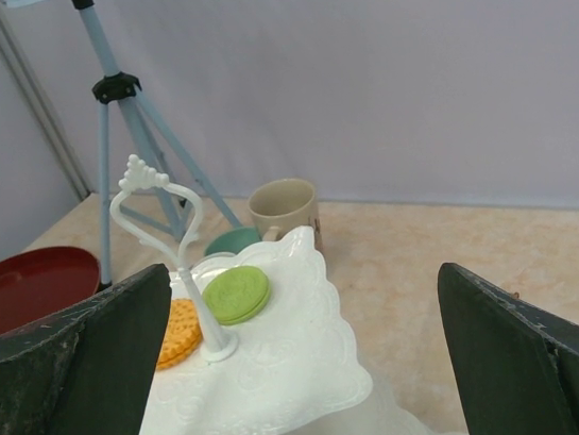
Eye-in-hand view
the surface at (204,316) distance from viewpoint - 10.4 inches
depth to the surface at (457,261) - 25.2 inches
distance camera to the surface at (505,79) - 25.0 inches
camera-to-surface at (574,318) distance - 20.5 inches
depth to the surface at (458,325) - 5.1 inches
